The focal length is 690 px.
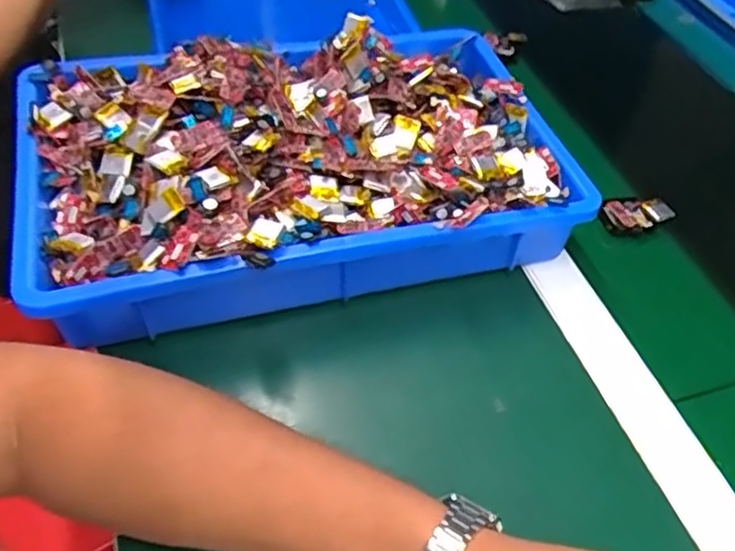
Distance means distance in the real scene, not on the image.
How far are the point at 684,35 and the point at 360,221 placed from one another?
575 mm

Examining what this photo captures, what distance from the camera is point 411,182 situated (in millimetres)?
486

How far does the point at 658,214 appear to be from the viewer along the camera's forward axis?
53.8 cm

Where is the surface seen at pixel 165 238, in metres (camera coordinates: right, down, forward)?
(-0.118, -0.021, 0.421)

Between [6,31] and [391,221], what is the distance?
391mm

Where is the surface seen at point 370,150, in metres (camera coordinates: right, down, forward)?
(0.003, -0.089, 0.502)

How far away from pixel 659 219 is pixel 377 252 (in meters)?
0.248

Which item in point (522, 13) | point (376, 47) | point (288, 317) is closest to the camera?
point (288, 317)

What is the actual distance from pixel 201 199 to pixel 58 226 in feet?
0.306

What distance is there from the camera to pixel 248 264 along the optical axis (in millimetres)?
414

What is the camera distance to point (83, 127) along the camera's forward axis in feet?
1.580

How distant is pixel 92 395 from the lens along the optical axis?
333 millimetres

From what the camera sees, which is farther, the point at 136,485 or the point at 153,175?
the point at 153,175

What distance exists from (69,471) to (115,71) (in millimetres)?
325

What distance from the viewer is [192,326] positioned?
455 millimetres

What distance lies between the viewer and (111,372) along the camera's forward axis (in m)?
0.351

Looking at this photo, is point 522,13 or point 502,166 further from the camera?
point 522,13

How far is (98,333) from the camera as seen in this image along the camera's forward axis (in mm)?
434

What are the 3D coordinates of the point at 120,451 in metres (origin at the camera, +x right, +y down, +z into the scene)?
(-0.112, 0.081, 0.323)

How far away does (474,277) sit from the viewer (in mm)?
495

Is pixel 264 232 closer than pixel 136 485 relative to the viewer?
No

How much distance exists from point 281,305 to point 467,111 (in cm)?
20.2

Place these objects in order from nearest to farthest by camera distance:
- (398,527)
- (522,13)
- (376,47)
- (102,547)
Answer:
(398,527), (376,47), (102,547), (522,13)
